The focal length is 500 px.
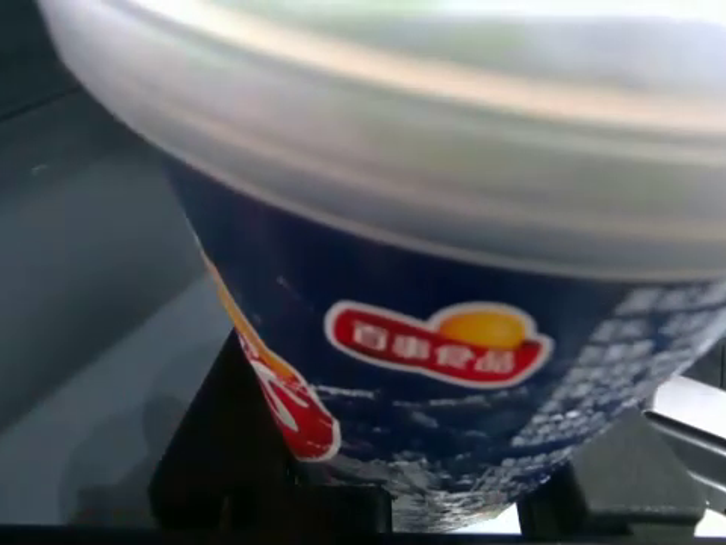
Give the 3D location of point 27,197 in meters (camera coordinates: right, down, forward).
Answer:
(-0.217, -0.048, 0.313)

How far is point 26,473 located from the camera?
21.0 cm

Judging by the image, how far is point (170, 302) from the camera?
11.27 inches

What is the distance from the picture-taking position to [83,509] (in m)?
0.206

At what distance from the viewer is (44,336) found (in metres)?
0.254

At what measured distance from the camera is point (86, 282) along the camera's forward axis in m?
0.282

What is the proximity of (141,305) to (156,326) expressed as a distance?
18 mm

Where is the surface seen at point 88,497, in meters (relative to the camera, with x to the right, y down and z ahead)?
(-0.120, 0.098, 0.209)

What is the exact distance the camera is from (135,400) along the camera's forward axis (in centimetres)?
24.2

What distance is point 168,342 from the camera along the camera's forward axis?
10.55 inches

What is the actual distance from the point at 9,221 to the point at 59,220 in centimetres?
2.7

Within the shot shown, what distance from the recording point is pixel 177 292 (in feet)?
0.957

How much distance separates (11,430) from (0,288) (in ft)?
0.285

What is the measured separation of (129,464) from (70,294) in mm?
109

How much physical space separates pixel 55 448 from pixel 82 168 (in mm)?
202

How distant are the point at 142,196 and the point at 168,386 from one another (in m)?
0.152

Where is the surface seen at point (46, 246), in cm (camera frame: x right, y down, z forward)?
(-19.1, -1.6, 29.2)

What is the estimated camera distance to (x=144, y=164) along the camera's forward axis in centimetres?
35.9
